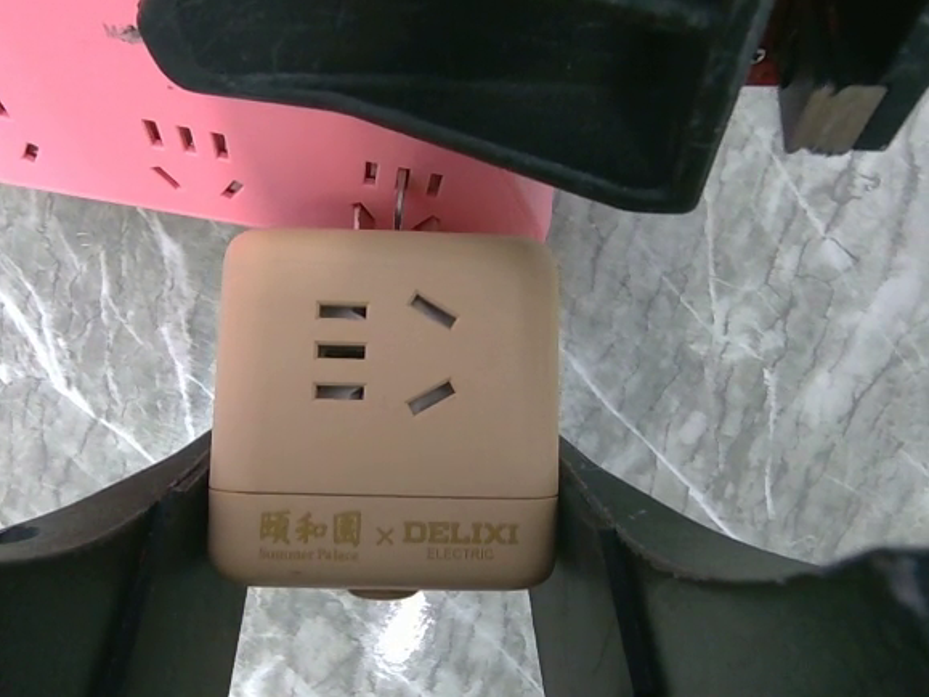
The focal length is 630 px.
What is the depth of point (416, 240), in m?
0.100
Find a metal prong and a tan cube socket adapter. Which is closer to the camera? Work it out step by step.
Metal prong: pixel (400, 204), depth ≈ 11.9 cm
Tan cube socket adapter: pixel (384, 363), depth ≈ 9.7 cm
Depths: 9.7 < 11.9
Answer: tan cube socket adapter
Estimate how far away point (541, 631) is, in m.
0.123
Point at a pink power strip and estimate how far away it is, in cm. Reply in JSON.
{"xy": [55, 106], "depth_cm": 11.8}
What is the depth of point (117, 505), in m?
0.087
